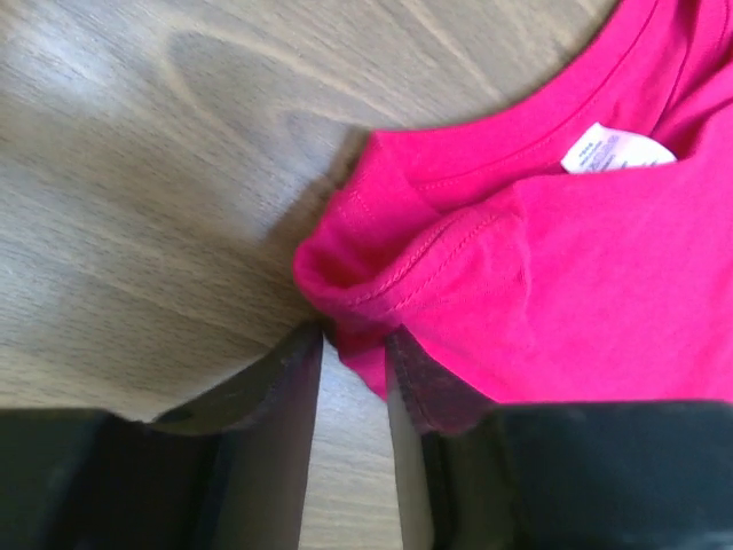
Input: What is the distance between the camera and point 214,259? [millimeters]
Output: Its depth is about 132 mm.
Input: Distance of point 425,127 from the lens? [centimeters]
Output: I'd say 14.7 cm.
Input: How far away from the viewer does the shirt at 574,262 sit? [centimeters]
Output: 18.9 cm from the camera.
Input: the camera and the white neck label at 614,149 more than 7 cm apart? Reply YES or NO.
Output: YES
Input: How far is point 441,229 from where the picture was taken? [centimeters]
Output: Estimated at 14.4 cm.
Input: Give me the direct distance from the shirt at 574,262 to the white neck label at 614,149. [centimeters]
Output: The distance is about 4.7 cm.
